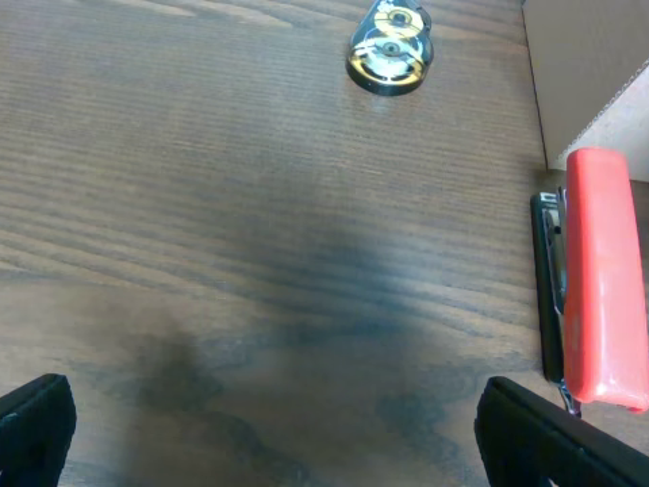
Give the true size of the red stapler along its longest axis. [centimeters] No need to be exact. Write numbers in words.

Ten centimetres

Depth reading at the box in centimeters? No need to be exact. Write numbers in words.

Eighteen centimetres

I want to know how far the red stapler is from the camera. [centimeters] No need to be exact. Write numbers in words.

Sixteen centimetres

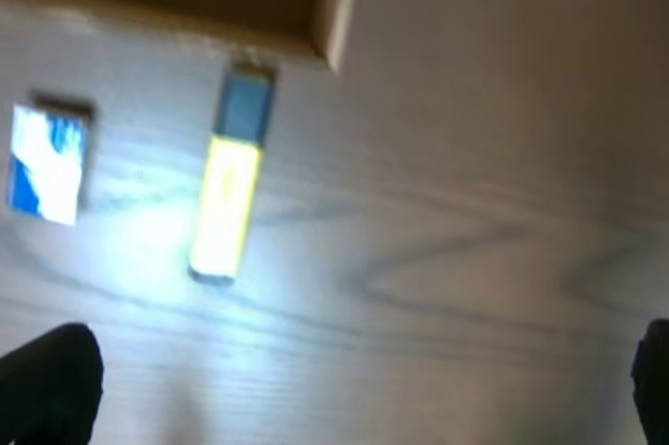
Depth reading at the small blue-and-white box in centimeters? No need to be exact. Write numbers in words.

Twenty-six centimetres

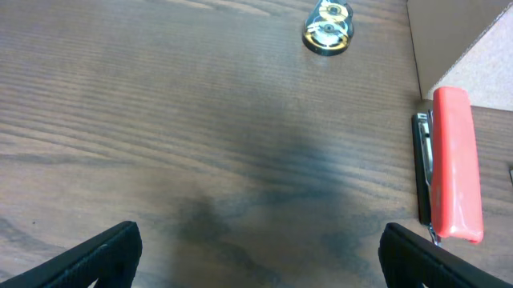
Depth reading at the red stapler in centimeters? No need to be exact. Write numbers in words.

Seventeen centimetres

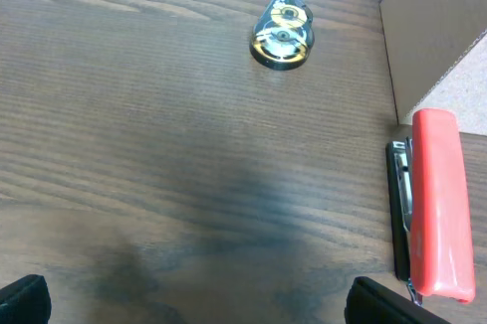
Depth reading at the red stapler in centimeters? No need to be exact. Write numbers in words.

Sixteen centimetres

